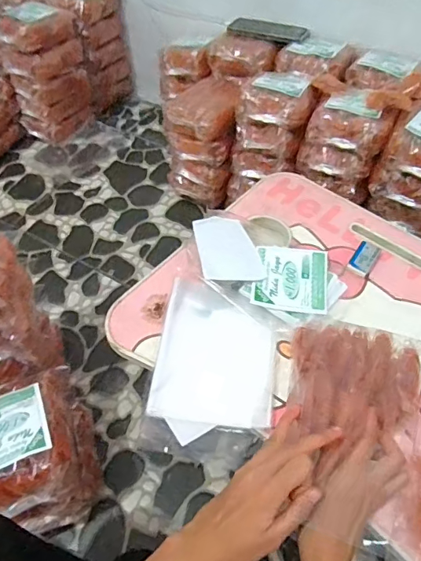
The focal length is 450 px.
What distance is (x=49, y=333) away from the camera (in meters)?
0.722

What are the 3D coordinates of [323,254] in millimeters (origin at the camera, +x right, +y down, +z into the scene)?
(148, -34, 586)

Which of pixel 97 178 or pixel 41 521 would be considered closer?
pixel 41 521

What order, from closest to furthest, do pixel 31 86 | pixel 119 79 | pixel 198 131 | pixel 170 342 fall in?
pixel 170 342 → pixel 198 131 → pixel 31 86 → pixel 119 79

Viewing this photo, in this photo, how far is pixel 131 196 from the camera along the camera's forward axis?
101.3 cm

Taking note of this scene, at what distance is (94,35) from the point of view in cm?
103.2

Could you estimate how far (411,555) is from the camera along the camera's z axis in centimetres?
39.6

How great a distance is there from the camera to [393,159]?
2.325 ft

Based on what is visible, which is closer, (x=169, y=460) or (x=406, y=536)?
(x=406, y=536)

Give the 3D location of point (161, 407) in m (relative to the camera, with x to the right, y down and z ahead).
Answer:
(-0.053, 0.137, 0.484)

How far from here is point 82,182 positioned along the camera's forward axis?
103.0cm

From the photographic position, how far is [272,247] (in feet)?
1.956

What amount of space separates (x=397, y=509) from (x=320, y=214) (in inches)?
15.18

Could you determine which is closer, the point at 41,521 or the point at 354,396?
the point at 354,396

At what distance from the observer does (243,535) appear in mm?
352

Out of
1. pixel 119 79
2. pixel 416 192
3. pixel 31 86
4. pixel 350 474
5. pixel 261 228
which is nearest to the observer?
pixel 350 474

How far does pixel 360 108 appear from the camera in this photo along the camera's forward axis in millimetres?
742

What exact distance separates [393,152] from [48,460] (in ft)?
2.141

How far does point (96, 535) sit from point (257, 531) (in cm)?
37.2

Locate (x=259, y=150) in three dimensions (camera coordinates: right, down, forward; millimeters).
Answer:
(91, -240, 829)

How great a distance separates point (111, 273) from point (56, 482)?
44.8 cm

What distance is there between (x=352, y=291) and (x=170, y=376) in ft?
0.831

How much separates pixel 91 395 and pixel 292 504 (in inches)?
18.36
